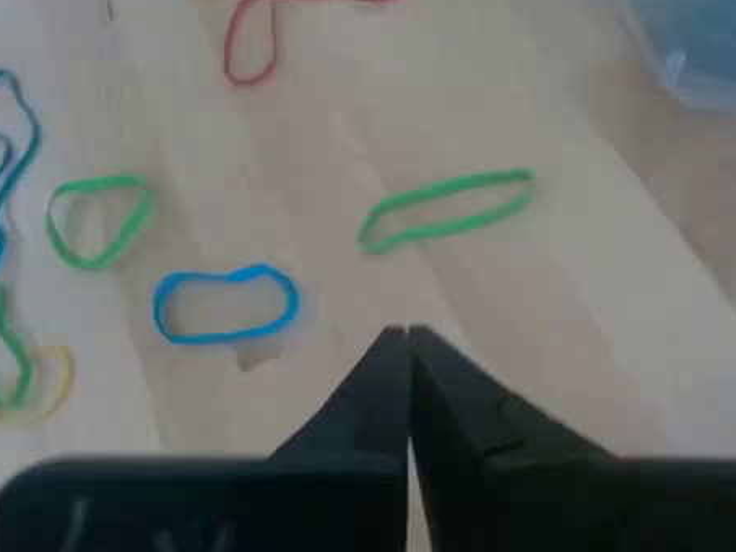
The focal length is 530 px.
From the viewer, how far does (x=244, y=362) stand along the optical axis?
0.232 metres

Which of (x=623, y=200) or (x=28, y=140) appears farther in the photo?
(x=28, y=140)

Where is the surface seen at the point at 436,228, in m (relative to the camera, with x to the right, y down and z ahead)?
(0.030, -0.021, 0.232)

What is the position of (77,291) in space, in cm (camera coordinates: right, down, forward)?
(-14.9, 0.8, 26.3)

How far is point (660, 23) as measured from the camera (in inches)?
9.36

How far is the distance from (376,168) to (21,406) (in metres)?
0.207

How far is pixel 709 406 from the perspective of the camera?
0.189 meters

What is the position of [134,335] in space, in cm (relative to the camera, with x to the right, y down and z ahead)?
(-11.2, 2.8, 24.9)

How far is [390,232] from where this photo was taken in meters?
0.236

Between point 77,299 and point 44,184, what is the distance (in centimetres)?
7.8

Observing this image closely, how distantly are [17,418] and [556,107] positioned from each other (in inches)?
11.52

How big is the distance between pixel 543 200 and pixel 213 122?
6.76 inches

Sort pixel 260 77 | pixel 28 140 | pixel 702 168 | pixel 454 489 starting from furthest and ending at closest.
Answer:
1. pixel 28 140
2. pixel 260 77
3. pixel 702 168
4. pixel 454 489

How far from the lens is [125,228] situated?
269mm

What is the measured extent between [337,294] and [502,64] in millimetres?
134

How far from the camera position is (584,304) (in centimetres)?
20.9

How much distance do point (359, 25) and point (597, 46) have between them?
0.383ft

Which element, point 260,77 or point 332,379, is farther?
point 260,77

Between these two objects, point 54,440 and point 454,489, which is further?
point 54,440

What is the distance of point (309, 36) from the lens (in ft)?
0.918

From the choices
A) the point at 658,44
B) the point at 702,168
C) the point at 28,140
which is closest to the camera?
the point at 702,168

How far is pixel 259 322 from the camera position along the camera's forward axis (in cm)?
23.7

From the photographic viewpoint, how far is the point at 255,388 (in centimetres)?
22.7
